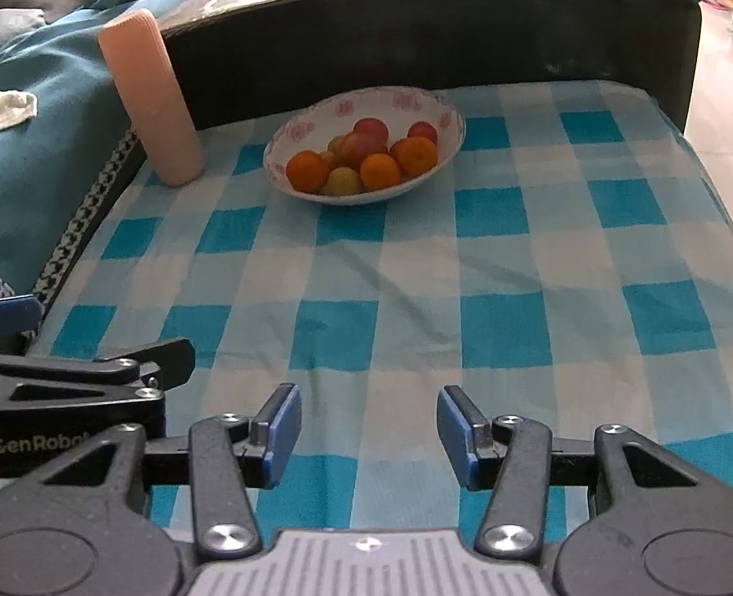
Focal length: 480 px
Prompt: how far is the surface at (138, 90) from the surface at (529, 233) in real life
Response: 365 millimetres.

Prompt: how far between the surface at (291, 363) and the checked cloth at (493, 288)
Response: 141 millimetres.

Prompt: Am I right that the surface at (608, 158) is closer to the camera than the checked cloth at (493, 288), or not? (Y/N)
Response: N.

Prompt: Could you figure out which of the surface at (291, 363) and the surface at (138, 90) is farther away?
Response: The surface at (138, 90).

